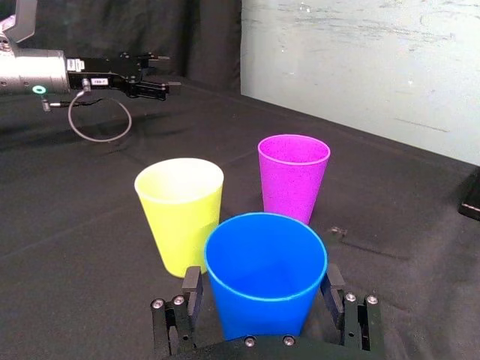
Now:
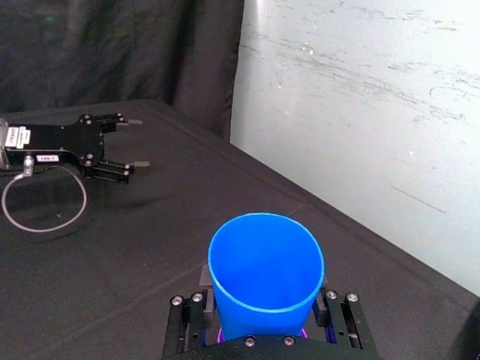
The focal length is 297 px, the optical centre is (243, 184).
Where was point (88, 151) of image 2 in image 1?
[131, 74]
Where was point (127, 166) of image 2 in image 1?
[163, 85]
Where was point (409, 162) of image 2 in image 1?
[410, 91]
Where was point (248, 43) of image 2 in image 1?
[249, 15]
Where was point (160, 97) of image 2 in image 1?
[175, 72]
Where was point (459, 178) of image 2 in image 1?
[457, 94]
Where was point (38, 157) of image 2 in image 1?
[92, 80]
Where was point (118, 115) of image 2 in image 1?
[149, 54]
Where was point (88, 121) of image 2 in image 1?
[127, 56]
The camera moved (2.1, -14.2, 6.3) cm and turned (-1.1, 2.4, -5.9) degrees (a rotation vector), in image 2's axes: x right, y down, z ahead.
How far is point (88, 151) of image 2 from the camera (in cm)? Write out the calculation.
Same point in image 1: (131, 74)
Lens distortion: small
Without the rotation = (131, 74) rotated by (1.1, -2.4, 5.9) degrees = (128, 54)
Parallax in y = 54 − 151 = -97 px
Pixels from centre = 54 − 184 = -130 px
Depth = (focal length × move down − pixels from centre × move ahead) / parallax = (297 × (-14.2) − (-130) × 6.3) / (-97) = (-4217.4 − (-819)) / (-97) = -3398.4 / (-97) = 35.0 cm
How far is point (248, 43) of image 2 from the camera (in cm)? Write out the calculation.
Same point in image 1: (249, 15)
Lens distortion: small
Without the rotation = (249, 15) rotated by (1.1, -2.4, 5.9) degrees = (254, 8)
Parallax in y = 8 − 43 = -35 px
Pixels from centre = 8 − 184 = -176 px
Depth = (focal length × move down − pixels from centre × move ahead) / parallax = (297 × (-14.2) − (-176) × 6.3) / (-35) = (-4217.4 − (-1108.8)) / (-35) = -3108.6 / (-35) = 88.8 cm
